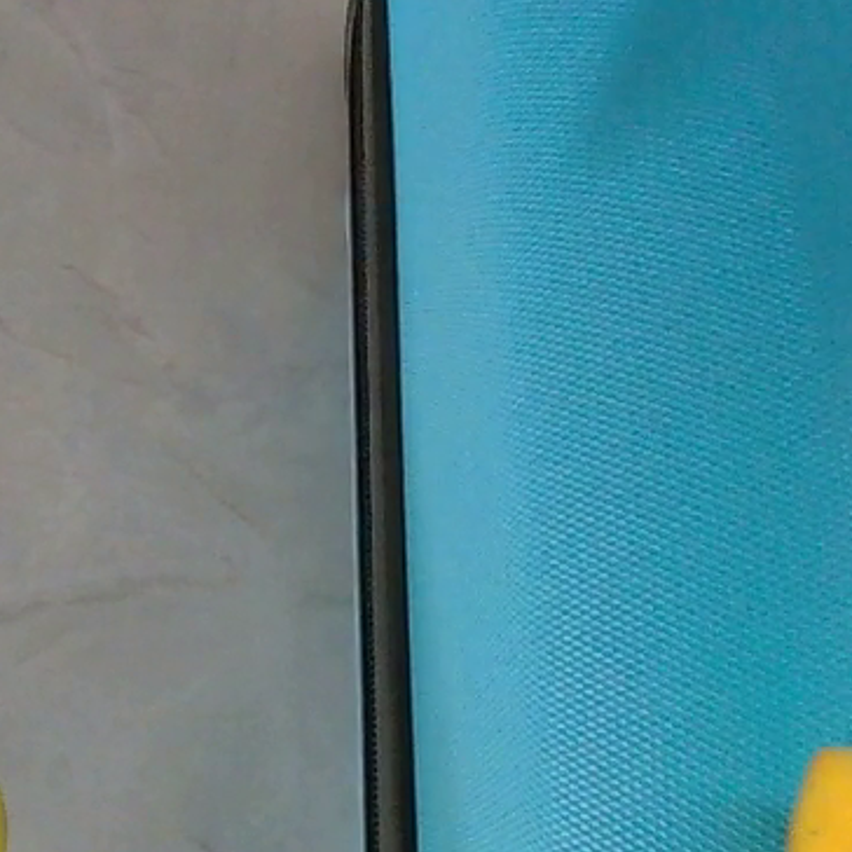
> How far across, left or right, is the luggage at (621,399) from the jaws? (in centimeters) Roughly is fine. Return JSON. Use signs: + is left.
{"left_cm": -3}
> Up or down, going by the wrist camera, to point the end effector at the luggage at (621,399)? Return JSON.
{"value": "up"}
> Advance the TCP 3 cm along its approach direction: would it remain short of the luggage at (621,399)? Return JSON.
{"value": true}
